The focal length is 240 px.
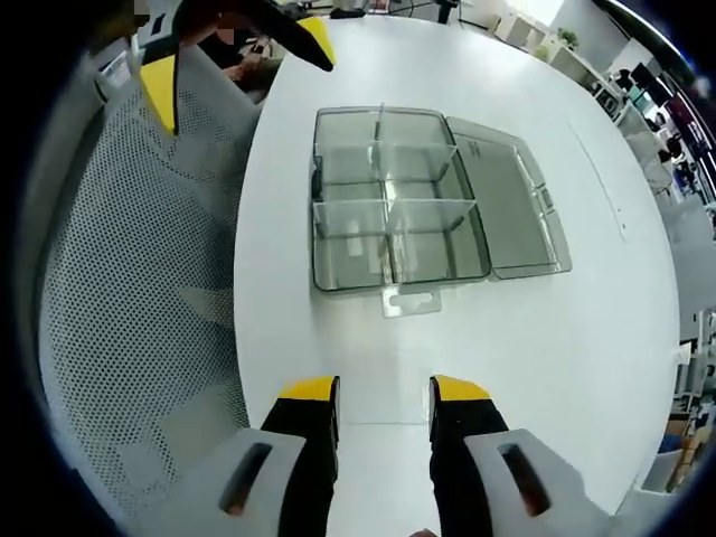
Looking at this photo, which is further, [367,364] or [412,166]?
[412,166]

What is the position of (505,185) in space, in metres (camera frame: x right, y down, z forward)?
(0.132, -0.088, 0.203)

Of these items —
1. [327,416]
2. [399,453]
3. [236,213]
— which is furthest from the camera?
[236,213]

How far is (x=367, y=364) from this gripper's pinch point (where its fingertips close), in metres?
0.05

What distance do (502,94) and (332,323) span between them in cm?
45.6

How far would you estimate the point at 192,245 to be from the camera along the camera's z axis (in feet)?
0.57

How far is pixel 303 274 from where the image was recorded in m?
0.18

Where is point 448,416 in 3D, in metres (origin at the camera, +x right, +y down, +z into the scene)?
(0.026, 0.052, 0.070)

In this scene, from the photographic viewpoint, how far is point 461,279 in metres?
0.14

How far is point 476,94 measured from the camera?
0.27 metres

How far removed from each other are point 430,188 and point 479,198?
0.158 feet

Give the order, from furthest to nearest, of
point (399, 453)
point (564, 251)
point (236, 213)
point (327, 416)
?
point (236, 213) → point (564, 251) → point (399, 453) → point (327, 416)

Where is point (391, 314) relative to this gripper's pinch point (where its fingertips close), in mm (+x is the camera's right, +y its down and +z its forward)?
(-2, -30, 13)

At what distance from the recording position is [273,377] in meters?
0.16

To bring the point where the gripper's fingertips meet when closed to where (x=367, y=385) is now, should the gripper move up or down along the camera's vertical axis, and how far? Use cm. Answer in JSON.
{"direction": "down", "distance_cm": 3.2}

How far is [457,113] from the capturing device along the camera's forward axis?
25.0 cm

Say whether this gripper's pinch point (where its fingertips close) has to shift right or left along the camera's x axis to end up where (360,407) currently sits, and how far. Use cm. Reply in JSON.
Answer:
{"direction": "left", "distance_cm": 2.3}

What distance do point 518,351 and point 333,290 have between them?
0.581ft

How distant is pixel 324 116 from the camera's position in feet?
0.56

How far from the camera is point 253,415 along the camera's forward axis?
0.491ft

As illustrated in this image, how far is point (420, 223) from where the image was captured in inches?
7.24

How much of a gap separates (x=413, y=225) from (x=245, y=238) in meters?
0.14

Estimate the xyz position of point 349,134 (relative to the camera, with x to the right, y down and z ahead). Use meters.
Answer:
(-0.026, -0.134, 0.202)

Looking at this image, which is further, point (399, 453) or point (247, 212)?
point (247, 212)

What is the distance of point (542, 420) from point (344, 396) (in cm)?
21.0

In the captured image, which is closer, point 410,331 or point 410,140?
point 410,331

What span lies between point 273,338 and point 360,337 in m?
0.07
